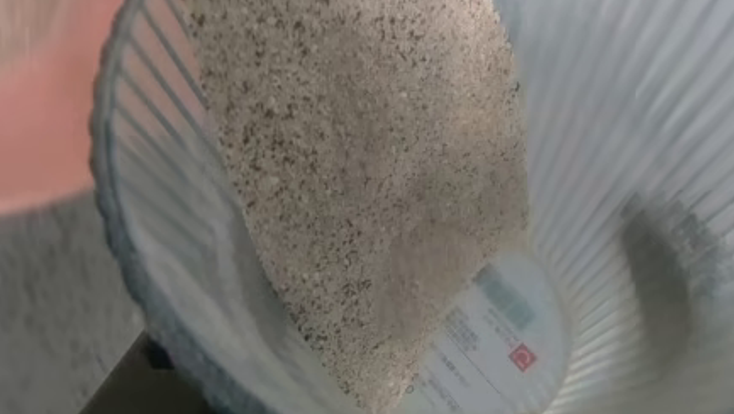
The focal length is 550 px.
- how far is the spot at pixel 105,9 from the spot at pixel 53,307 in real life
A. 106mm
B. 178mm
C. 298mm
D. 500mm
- A
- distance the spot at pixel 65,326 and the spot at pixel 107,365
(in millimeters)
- 23mm
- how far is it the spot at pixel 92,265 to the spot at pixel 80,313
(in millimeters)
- 18mm
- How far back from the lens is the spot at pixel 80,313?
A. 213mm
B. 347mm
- A
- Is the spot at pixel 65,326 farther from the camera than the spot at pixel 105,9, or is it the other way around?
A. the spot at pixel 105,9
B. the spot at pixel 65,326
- B
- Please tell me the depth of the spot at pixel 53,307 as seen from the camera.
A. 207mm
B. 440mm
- A
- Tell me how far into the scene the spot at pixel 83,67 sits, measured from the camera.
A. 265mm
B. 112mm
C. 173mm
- C
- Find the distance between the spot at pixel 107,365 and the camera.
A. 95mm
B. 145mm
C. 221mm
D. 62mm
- C
